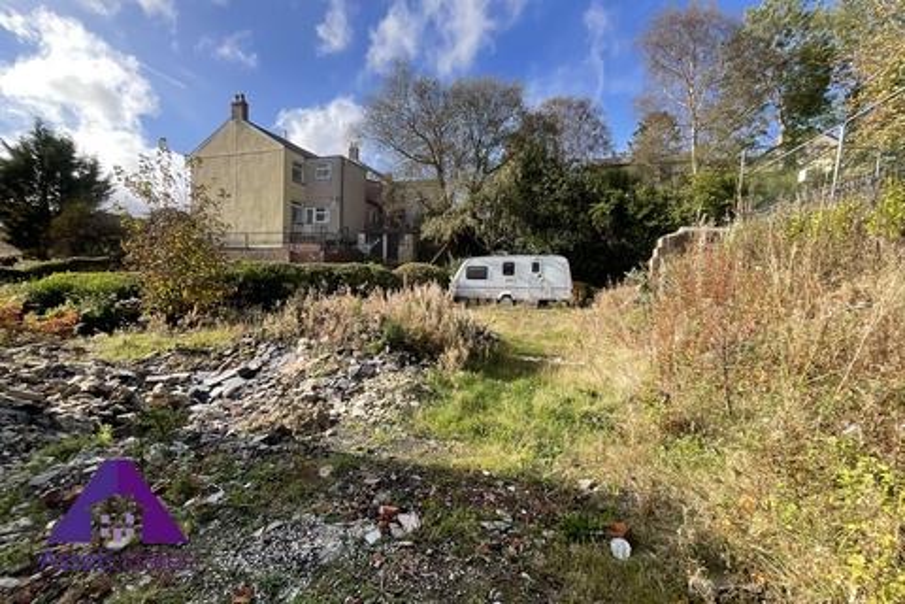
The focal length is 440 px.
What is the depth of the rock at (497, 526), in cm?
244.1
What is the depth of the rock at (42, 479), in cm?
300.8
